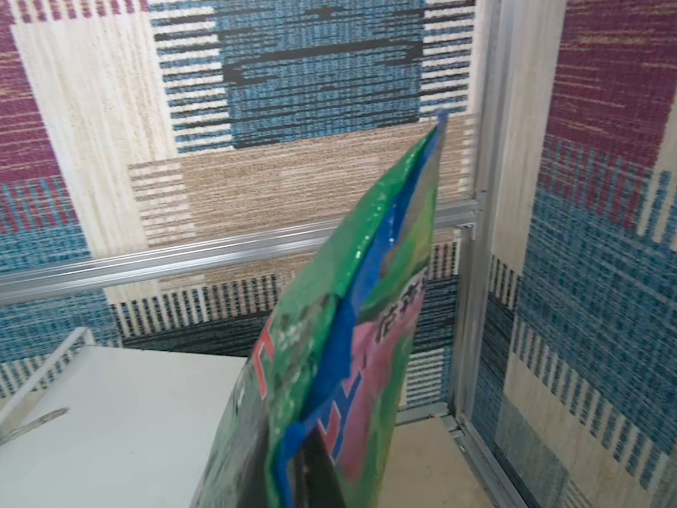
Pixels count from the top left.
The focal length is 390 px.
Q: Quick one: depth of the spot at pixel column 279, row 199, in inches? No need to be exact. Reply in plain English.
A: The spot at pixel column 279, row 199 is at a depth of 21 in.
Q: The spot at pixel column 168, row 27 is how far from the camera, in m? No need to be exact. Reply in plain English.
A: In camera coordinates, the spot at pixel column 168, row 27 has a depth of 0.39 m.
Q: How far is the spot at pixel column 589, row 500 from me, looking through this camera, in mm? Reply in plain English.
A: Along the camera's viewing axis, the spot at pixel column 589, row 500 is 562 mm out.
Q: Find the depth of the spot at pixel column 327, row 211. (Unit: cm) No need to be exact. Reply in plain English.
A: Along the camera's viewing axis, the spot at pixel column 327, row 211 is 57 cm out.
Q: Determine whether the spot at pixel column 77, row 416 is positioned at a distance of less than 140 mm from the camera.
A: no
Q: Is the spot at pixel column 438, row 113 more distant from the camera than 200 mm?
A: yes
